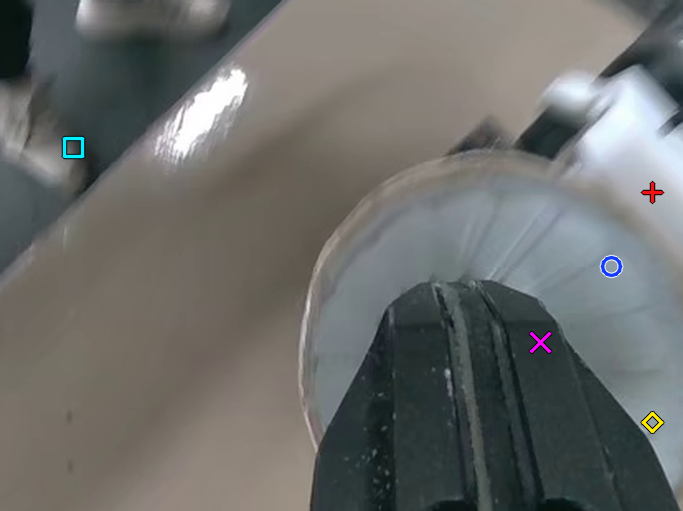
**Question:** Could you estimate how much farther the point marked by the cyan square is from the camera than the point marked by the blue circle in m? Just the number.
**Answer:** 0.927

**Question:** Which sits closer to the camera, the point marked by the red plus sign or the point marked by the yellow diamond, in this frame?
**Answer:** point marked by the yellow diamond

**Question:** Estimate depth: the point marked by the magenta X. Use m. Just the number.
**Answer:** 0.071

